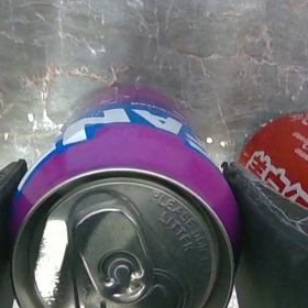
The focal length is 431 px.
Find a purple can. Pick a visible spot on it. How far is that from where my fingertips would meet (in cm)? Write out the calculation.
Where the fingertips would meet: at (125, 176), depth: about 14.9 cm
Purple can: at (125, 287), depth: about 10.3 cm
Forward = object depth - fingertip depth = 10.3 - 14.9 = -4.6 cm
Right of the fingertips: about 0.1 cm
Down from the fingertips: about 2.2 cm
Straight-line distance = sqrt(forward^2 + right^2 + down^2) = sqrt((-4.6)^2 + 0.1^2 + 2.2^2) = 5.1 cm
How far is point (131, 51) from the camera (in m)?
0.20
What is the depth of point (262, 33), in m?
0.20
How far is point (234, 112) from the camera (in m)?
0.21
